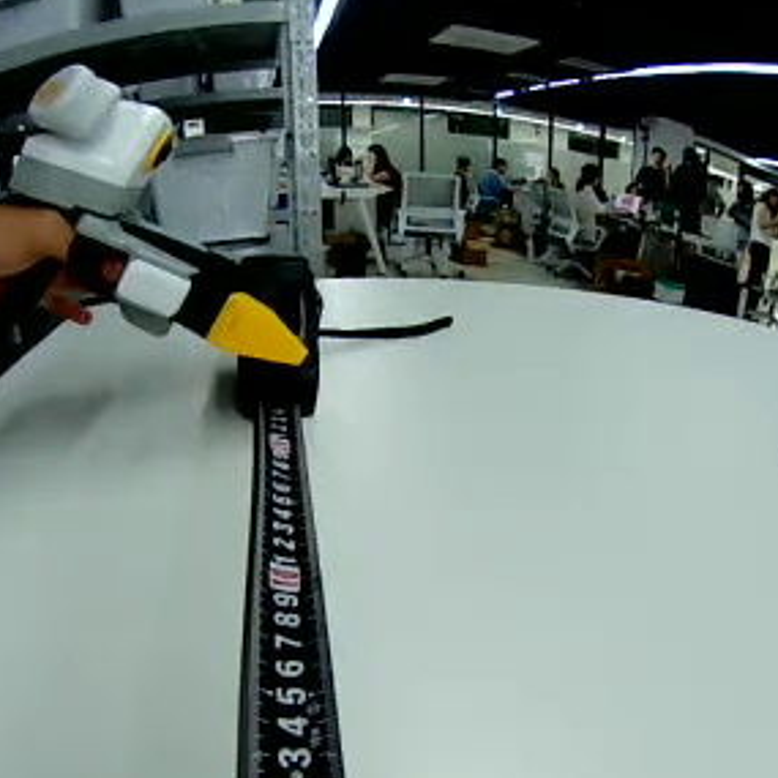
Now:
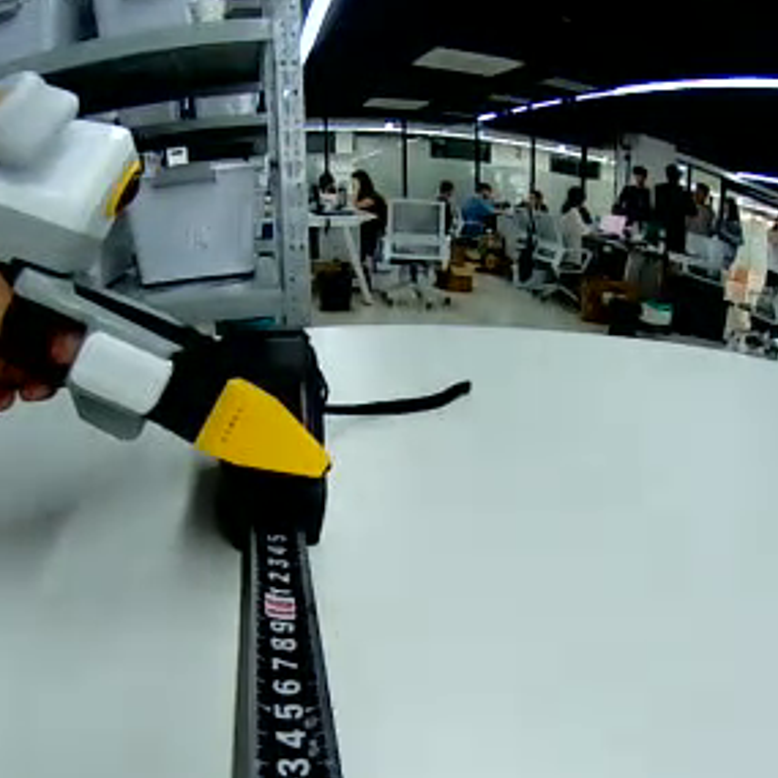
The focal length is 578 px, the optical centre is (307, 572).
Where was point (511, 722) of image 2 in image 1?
[451, 521]
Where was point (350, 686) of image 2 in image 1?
[330, 496]
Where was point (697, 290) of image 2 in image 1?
[711, 271]
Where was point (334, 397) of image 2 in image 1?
[331, 319]
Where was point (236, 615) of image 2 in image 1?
[246, 459]
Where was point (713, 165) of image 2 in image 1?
[732, 149]
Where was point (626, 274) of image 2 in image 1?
[639, 253]
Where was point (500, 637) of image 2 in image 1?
[449, 474]
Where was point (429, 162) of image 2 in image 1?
[447, 137]
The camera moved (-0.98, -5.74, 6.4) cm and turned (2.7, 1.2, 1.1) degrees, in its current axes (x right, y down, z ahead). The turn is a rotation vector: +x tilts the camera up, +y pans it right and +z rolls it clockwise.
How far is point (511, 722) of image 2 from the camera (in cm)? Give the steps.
Match in image 1: (451, 521)
Lens distortion: too large to triangulate
Depth ≈ 16.7 cm
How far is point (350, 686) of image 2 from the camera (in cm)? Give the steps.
Match in image 1: (330, 496)
Lens distortion: small
With the camera's turn undone = (330, 496) rotated by (-2.7, -1.2, -1.1) degrees = (317, 523)
Shift in y = 523 − 686 = -163 px
Pixels from centre = 523 − 572 = -49 px
Depth = (focal length × move down − pixels from centre × move ahead) / shift = (578 × (-5.74) − (-49) × 6.4) / (-163) = (-3317.72 − (-313.6)) / (-163) = -3004.12 / (-163) = 18.4 cm
